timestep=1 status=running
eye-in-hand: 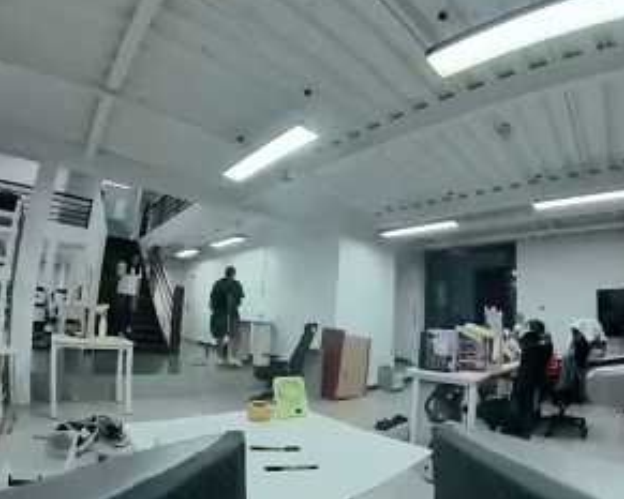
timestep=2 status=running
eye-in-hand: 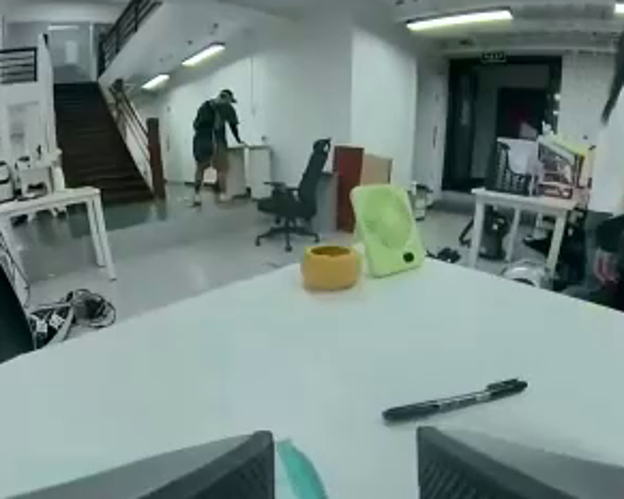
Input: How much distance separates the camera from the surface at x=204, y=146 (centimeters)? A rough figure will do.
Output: 386cm.
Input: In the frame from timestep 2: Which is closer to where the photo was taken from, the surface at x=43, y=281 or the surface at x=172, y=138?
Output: The surface at x=43, y=281.
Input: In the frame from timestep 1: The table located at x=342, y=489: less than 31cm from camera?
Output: Nope.
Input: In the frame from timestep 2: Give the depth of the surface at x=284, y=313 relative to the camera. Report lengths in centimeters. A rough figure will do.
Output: 43cm.
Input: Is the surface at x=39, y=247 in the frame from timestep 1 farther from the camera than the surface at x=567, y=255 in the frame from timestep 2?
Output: Yep.
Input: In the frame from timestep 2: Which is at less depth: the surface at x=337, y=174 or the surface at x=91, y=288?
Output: The surface at x=91, y=288.
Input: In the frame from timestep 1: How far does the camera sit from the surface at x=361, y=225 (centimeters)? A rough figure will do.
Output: 486cm.
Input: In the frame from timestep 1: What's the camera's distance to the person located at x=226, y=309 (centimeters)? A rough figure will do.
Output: 467cm.
